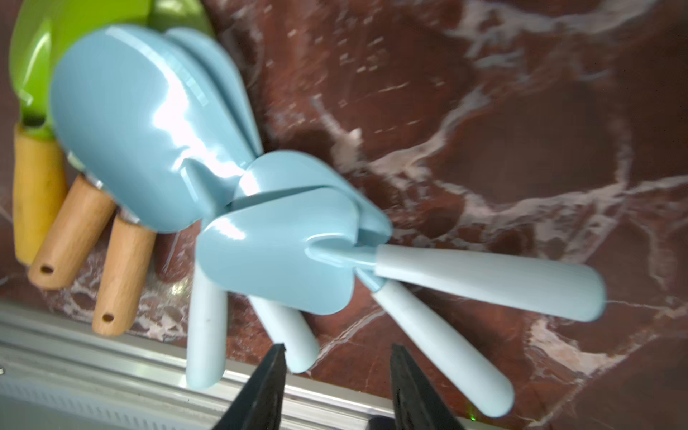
To push the white handle seen at column 531, row 284 away from the light wooden handle seen at column 132, row 239, which side of the white handle seen at column 531, row 284 does my hand go on, right or left, from the camera's view? left
Would a person facing the camera see the light wooden handle seen at column 132, row 239 to the left of the white handle seen at column 531, row 284? no
